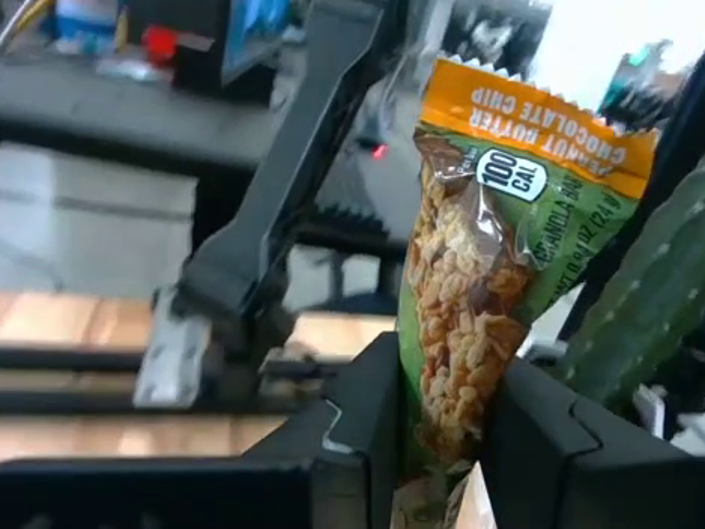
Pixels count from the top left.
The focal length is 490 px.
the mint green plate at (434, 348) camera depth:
not in the image
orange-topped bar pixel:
(483, 280)
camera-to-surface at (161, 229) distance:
97.1 in
